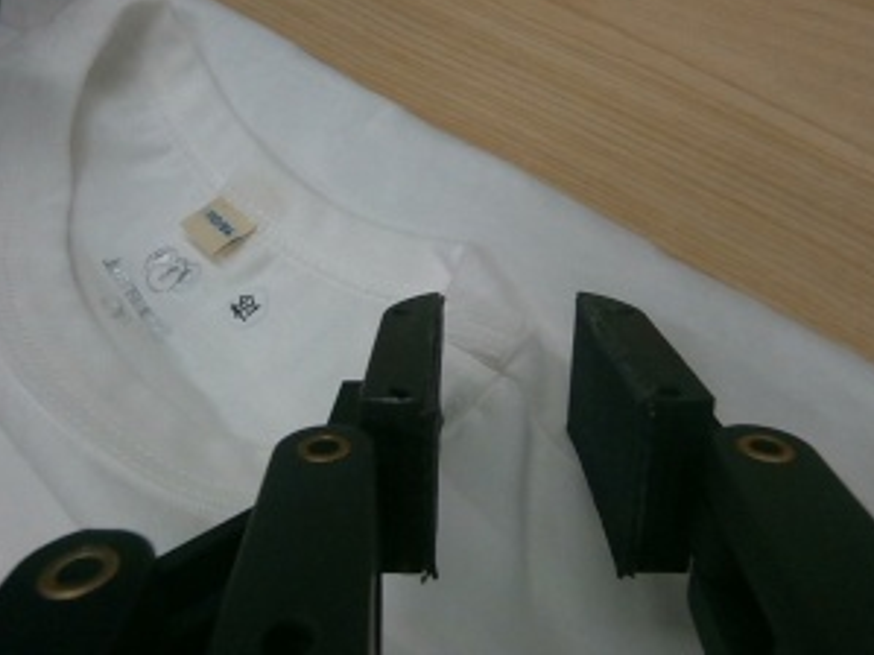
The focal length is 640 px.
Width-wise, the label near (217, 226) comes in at 0.5 inches.
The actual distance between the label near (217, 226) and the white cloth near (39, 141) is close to 2.4 inches.
